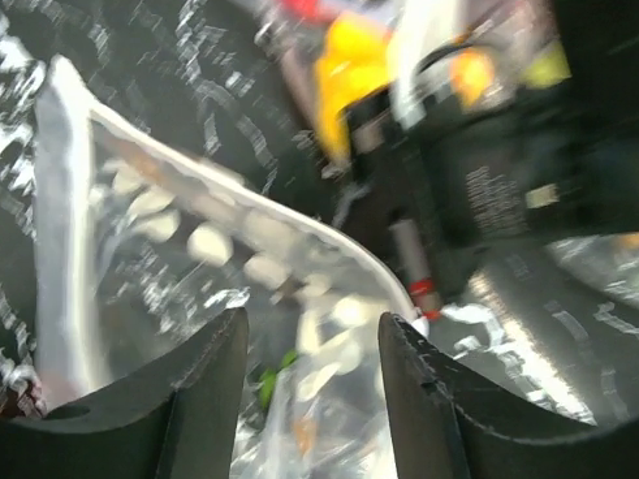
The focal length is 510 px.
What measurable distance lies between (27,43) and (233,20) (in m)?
0.158

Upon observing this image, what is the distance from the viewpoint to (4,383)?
32.2cm

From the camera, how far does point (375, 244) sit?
0.824 ft

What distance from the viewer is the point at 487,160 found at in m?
0.194

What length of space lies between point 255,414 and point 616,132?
0.861ft

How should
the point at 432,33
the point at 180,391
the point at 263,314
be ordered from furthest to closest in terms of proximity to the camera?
the point at 263,314 → the point at 432,33 → the point at 180,391

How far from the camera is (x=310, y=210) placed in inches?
14.65

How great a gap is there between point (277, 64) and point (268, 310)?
0.638ft

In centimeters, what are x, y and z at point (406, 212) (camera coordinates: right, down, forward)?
(3.6, -1.1, 21.2)

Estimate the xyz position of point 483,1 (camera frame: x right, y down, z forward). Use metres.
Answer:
(0.120, -0.174, 0.378)

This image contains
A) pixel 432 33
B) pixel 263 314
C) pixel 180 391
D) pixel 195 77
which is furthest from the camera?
pixel 195 77

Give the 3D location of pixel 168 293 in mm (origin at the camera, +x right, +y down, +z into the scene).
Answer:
(-104, 37, 347)

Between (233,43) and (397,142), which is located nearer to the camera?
(397,142)

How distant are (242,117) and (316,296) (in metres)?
0.159

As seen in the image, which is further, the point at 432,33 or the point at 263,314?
the point at 263,314

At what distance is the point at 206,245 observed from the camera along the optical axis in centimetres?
35.8

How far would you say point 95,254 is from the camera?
1.151ft

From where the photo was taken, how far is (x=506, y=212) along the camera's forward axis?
195 millimetres

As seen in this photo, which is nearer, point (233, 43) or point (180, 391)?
point (180, 391)

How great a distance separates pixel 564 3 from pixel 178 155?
284 millimetres

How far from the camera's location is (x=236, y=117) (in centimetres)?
38.8

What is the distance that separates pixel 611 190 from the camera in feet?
0.565

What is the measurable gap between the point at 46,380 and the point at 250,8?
0.317 meters
